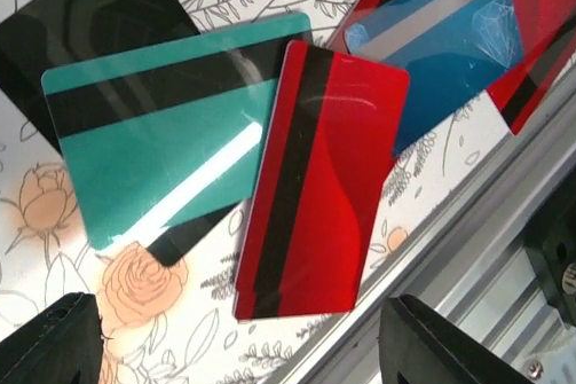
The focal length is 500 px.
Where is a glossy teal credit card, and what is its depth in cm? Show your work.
Position in the image: (158, 108)
Edges: (173, 41), (212, 211)
Span in pixels = √((212 - 173)² + (211 - 41)²) = 174 px
Real span ≈ 5.4 cm
Depth = focal length × real span / span in pixels = 500 × 5.4 / 174 = 15.5 cm
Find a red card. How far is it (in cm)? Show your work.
Position in the image: (340, 98)
Edges: (287, 316), (350, 56)
Span in pixels = √((350 - 287)² + (316 - 56)²) = 268 px
Real span ≈ 9.5 cm
Depth = focal length × real span / span in pixels = 500 × 9.5 / 268 = 17.7 cm
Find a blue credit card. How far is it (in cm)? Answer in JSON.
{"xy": [442, 33], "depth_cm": 19.2}
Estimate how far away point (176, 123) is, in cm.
14.9
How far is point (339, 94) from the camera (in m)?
0.170
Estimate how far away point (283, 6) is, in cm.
16.1
